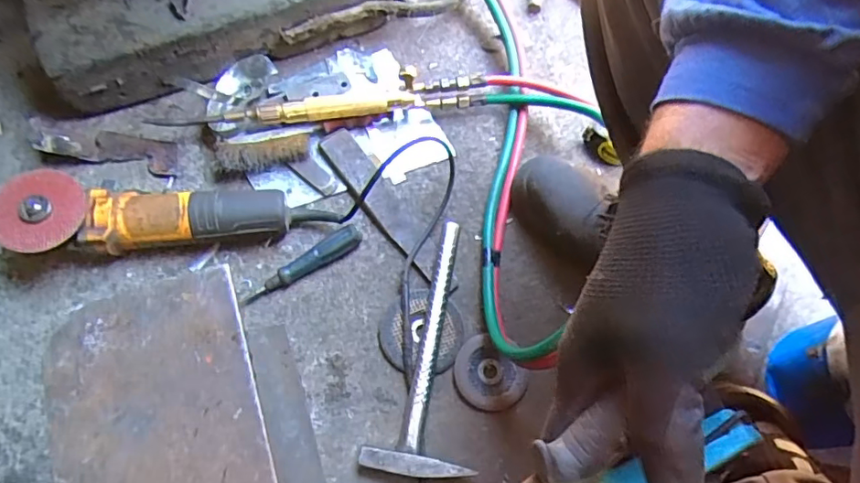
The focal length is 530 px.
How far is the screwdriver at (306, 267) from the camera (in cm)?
61.3
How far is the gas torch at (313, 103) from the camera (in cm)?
66.8
